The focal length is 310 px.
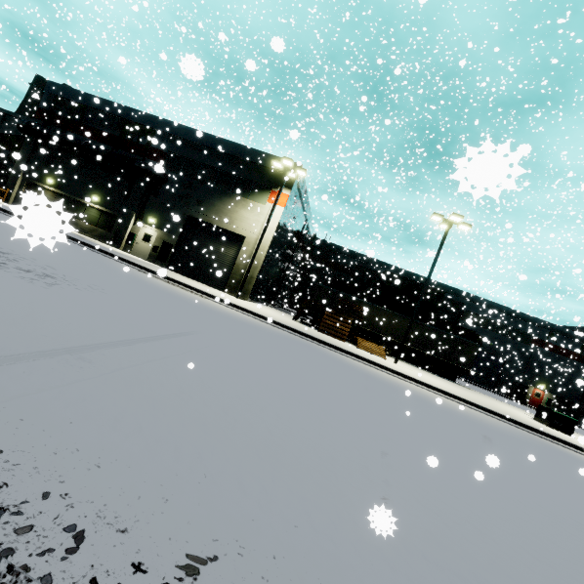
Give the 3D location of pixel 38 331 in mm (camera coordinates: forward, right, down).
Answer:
(4175, -3396, 532)

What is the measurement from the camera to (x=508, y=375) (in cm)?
4092

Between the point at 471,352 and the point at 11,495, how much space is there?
3107 cm

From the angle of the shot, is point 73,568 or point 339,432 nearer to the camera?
point 73,568

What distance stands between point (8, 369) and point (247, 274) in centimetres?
1851

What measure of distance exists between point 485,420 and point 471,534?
11.3 meters

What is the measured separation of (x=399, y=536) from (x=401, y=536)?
0.09ft

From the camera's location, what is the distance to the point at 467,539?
3.27m

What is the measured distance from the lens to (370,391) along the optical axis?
9.19 meters

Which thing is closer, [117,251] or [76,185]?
[117,251]

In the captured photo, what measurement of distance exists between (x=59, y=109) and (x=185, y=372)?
32.5 metres

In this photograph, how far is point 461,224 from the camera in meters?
19.7

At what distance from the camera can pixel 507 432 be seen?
11850 mm

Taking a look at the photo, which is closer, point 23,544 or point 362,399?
point 23,544

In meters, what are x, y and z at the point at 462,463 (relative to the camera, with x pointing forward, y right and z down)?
(5.80, 3.16, 3.18)

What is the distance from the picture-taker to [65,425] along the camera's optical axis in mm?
2568

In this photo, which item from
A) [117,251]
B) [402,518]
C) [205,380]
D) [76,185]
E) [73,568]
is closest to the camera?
[73,568]

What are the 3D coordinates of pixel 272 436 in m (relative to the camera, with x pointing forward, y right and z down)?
(3.83, -0.23, 1.77)

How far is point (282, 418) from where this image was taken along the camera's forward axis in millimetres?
4509

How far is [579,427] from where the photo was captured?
3739 cm

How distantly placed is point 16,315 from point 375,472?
5.33m

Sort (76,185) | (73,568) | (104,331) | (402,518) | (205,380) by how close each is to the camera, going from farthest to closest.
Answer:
(76,185) → (104,331) → (205,380) → (402,518) → (73,568)

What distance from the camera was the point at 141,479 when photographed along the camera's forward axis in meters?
2.32
